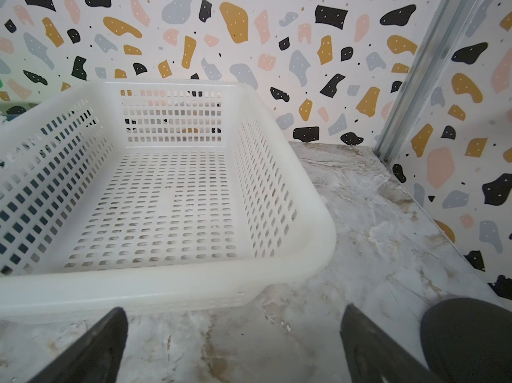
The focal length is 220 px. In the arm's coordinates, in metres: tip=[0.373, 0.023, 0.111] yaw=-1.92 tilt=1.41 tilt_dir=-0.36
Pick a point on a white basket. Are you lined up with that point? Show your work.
White basket: pixel (129, 290)
Where the gripper would land if it went straight down: below the picture
Offset right in the picture: about -0.049 m
Offset up in the picture: about 0.010 m
Picture right, in the arm's axes = (cos(yaw), sin(yaw)) = (cos(-1.92), sin(-1.92)) = (-0.342, -0.940)
Picture up, in the arm's axes = (-sin(yaw), cos(yaw)) = (0.940, -0.342)
Move = offset right * picture right + offset up * picture up = -0.049 * (-0.342, -0.940) + 0.010 * (0.940, -0.342) = (0.026, 0.043) m
New position = tip + move = (0.373, 0.023) + (0.026, 0.043) = (0.399, 0.066) m
Length of the move = sqrt(0.026^2 + 0.043^2) = 0.050 m
Lined up (within 0.02 m)? 0.050 >= 0.02, so no
